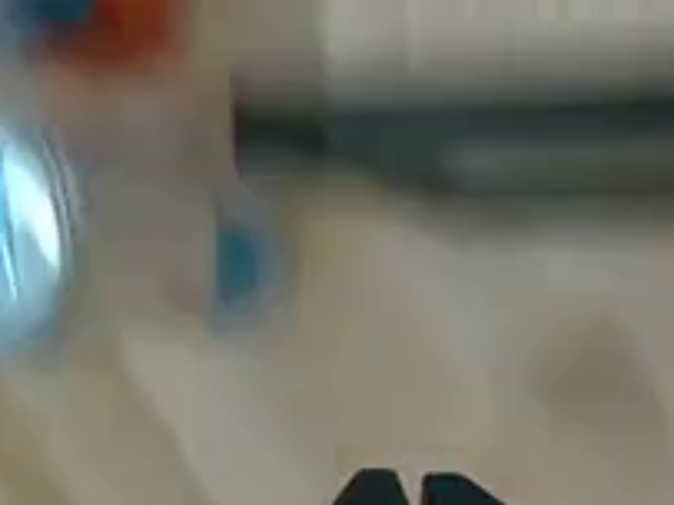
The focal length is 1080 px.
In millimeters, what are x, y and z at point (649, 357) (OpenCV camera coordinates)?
(88, 30, 304)

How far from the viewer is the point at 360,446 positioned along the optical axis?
1.084 ft

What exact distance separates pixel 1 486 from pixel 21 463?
0.040ft

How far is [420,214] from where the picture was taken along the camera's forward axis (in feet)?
1.07

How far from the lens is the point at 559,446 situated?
1.023 feet

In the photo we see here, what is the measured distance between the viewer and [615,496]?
0.31 m

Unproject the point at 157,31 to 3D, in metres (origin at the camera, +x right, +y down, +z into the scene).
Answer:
(-0.056, -0.068, 0.342)

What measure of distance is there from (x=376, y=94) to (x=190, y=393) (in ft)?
0.62

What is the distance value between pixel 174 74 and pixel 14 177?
0.14m

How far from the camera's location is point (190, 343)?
34.8cm

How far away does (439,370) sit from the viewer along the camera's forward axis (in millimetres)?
323

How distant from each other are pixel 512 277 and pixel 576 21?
15.2cm

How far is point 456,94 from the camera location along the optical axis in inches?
6.95

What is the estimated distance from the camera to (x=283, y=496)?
13.31 inches

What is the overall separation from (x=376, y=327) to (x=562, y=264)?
5.9 cm

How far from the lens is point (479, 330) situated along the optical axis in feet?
1.05

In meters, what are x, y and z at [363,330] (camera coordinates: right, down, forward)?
(0.008, 0.024, 0.330)
